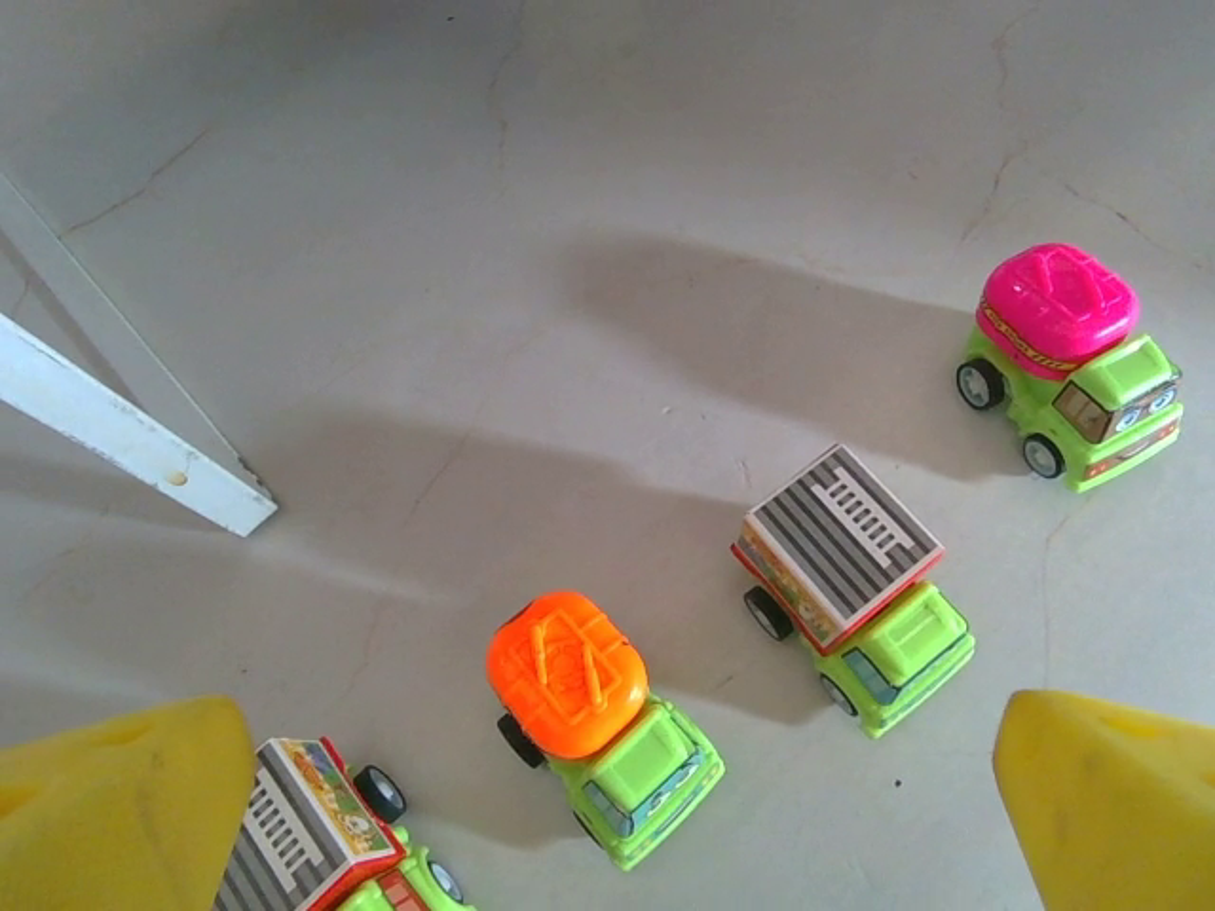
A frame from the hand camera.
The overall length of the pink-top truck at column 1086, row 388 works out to two inches.
